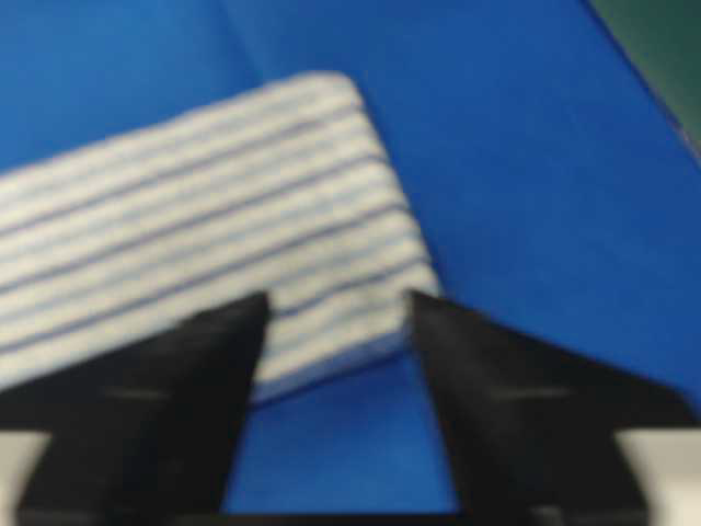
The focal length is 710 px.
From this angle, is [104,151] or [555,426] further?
[104,151]

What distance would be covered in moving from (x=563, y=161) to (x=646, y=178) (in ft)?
0.122

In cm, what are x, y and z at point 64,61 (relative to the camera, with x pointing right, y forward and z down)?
(-15.0, 37.8, -11.2)

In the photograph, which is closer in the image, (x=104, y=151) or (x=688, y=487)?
(x=688, y=487)

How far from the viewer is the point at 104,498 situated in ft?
0.254

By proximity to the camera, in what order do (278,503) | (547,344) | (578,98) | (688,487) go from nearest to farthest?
(688,487), (547,344), (278,503), (578,98)

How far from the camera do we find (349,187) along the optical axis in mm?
332

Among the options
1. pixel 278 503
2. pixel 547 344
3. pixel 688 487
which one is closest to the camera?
pixel 688 487

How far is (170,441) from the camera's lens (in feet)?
0.312

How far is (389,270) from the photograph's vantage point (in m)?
0.313

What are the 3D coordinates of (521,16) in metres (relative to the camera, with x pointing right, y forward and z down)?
(0.092, 0.372, -0.134)

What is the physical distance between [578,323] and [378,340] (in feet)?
0.275

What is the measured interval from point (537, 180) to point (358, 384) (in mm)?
126

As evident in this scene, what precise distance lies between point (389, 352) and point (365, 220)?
0.209ft

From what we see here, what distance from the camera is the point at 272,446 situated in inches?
11.17

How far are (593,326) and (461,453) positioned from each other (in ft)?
0.636

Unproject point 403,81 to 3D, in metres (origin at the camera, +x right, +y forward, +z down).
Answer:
(0.029, 0.362, -0.097)

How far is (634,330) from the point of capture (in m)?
0.294

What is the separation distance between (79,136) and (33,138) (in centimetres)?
2.4

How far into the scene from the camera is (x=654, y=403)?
82 millimetres

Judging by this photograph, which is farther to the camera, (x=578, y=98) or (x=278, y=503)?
(x=578, y=98)

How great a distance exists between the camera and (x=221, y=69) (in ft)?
1.217

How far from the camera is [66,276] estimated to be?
1.033 feet
